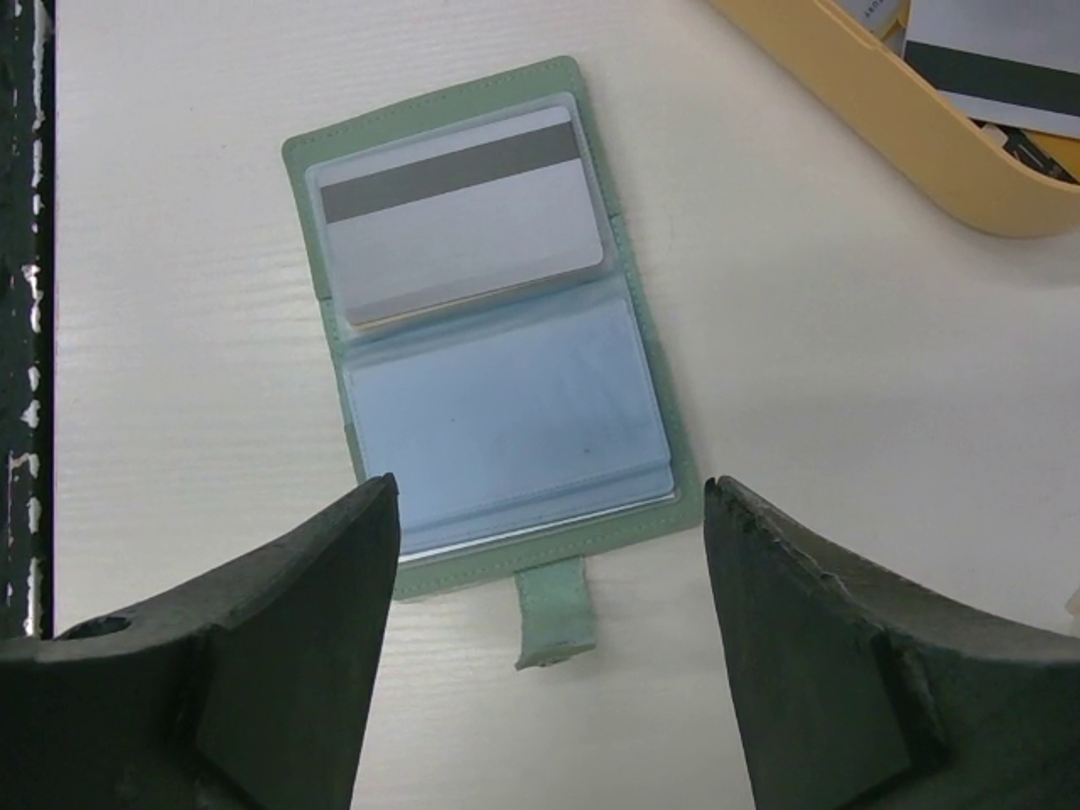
Which way the topmost striped card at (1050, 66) moves to reach the card holder at (498, 358), left or right in the image: left.
For the topmost striped card versus the card holder at (498, 358) in the camera frame, the vertical direction is up.
